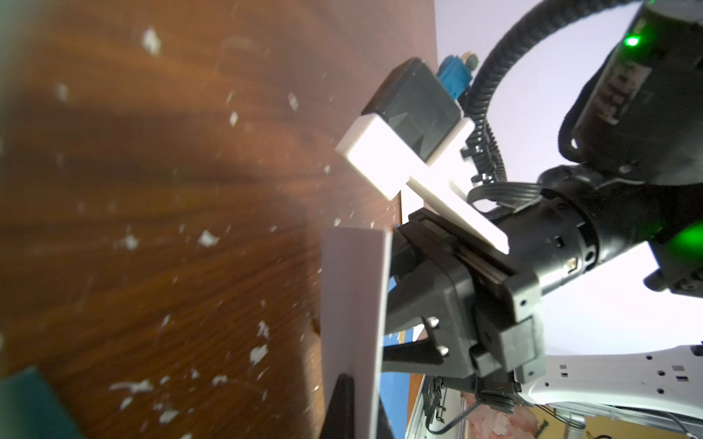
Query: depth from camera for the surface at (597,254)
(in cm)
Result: 13.1 centimeters
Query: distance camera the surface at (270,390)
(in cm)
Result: 12.7 centimeters
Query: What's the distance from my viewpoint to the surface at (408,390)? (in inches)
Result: 12.3 inches
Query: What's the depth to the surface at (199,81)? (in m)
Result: 0.099 meters
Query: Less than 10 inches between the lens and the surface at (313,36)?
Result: yes
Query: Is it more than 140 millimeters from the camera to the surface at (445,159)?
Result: no
